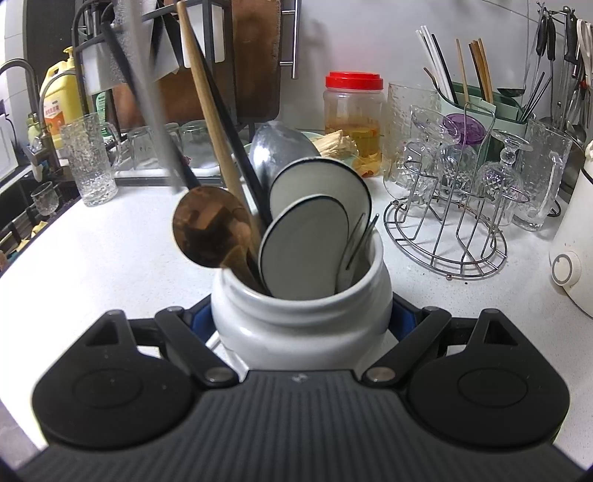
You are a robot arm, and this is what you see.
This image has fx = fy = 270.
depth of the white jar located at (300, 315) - 7.7 cm
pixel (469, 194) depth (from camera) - 29.0 cm
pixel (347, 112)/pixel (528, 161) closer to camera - pixel (528, 161)
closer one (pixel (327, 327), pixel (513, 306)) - pixel (327, 327)
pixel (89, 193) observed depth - 37.8 cm
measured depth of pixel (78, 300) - 22.5 cm
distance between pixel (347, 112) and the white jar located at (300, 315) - 37.2 cm
